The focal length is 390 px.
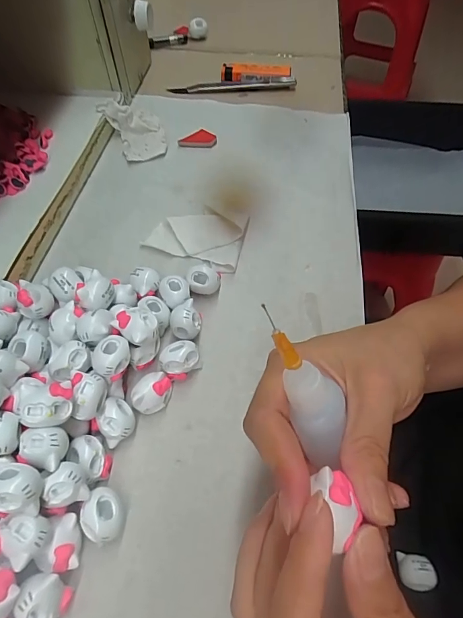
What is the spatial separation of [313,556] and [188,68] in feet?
1.932

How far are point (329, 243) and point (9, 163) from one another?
0.905 ft

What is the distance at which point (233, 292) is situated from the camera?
29.4 centimetres

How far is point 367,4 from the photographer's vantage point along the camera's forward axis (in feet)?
4.419

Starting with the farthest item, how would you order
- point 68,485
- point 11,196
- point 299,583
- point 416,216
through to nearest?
point 416,216 > point 11,196 > point 68,485 > point 299,583

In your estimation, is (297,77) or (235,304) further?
(297,77)

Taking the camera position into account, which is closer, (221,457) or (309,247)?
(221,457)

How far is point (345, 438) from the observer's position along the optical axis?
0.154 m

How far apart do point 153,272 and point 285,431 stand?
0.170m

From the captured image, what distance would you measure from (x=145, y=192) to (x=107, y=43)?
0.155m

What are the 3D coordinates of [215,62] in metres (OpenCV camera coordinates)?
(-0.021, -0.327, 0.518)

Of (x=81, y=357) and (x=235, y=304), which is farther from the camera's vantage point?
(x=235, y=304)

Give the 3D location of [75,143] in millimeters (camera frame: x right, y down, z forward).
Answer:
(-151, -160, 375)

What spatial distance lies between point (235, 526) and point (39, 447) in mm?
110

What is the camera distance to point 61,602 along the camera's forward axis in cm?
18.2

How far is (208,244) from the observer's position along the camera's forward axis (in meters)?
0.311

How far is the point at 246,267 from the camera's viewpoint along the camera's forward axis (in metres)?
0.306

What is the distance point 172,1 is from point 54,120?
0.601m

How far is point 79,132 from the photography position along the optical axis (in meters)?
0.381

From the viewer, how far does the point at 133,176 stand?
365 mm

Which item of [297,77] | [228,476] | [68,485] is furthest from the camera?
[297,77]

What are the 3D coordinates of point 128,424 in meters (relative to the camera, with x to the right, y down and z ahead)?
(-0.060, 0.067, 0.226)

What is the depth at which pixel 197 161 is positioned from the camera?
14.99 inches
